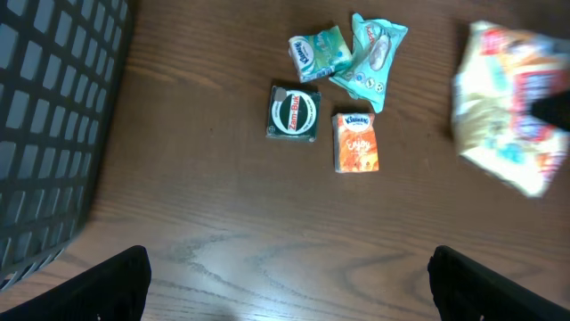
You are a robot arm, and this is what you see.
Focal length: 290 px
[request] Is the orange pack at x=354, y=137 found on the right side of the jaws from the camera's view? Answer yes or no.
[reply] Yes
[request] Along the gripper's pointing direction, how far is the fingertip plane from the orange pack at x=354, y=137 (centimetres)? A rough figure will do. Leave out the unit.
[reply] 26
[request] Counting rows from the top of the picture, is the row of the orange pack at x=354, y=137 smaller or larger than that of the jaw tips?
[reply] Smaller
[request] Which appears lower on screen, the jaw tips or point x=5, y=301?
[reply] Point x=5, y=301
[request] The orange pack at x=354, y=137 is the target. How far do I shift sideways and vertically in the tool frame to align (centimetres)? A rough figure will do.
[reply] right 8 / down 6
